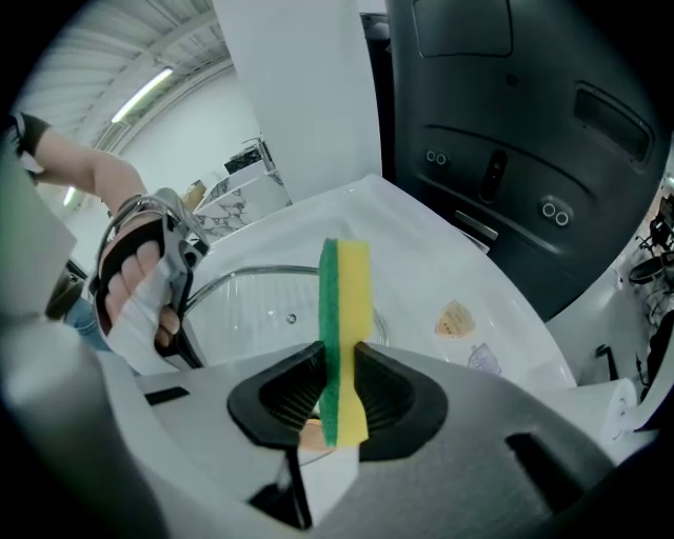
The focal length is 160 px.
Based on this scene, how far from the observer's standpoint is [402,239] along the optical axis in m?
0.217

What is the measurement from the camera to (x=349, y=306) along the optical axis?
0.103 metres

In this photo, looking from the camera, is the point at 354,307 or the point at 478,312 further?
the point at 478,312

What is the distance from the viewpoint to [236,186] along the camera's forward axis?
84.9 cm

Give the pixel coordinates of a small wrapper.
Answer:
(455, 320)

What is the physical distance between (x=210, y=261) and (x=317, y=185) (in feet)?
0.959

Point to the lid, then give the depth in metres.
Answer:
[275, 311], 0.229 metres

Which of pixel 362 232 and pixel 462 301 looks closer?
pixel 462 301

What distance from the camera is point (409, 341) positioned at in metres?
0.154

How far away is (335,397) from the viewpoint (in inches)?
3.75

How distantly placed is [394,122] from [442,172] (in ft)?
0.599

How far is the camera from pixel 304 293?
0.770 ft

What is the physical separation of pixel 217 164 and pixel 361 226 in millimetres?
4264

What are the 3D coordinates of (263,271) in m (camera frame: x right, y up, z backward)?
(-0.131, -0.011, -0.268)

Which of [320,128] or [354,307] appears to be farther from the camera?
[320,128]

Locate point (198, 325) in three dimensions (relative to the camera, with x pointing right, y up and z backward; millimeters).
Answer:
(-252, -110, -223)

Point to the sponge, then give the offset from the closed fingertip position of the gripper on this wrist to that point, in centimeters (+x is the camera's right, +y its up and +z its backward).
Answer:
(344, 315), offset (1.2, 2.0, 0.5)

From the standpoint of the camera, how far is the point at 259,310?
23.4 cm

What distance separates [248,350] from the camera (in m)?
0.201

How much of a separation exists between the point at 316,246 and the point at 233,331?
19.8cm
